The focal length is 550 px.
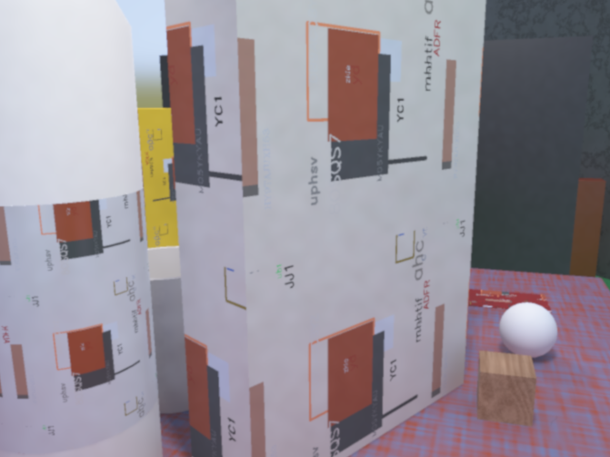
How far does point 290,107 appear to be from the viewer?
244mm

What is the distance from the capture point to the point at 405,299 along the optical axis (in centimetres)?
32.7

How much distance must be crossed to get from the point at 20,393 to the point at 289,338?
4.84 inches

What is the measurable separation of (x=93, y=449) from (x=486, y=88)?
0.848 metres

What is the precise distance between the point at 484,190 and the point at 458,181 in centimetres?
64.6

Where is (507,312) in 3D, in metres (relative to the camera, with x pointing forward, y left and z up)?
(0.435, -0.161, -0.066)

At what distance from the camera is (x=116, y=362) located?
0.261 m

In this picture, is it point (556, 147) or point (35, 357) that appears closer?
point (35, 357)

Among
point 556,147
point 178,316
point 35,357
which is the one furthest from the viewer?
point 556,147

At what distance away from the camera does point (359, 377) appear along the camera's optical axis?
307mm

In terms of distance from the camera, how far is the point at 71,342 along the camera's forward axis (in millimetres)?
245

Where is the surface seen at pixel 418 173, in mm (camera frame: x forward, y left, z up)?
(317, -66, 32)

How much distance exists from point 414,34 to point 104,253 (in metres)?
0.195

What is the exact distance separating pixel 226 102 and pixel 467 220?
19.9 cm

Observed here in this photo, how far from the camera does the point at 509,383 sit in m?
0.338

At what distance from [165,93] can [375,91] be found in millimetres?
912

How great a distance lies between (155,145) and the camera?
2.196 feet

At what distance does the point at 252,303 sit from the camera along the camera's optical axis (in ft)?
0.803

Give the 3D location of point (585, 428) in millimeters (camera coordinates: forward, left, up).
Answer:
(337, -173, -123)

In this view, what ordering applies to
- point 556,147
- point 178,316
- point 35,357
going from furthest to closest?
point 556,147
point 178,316
point 35,357

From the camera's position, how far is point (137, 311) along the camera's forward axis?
27.1cm

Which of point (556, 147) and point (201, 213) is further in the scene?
point (556, 147)
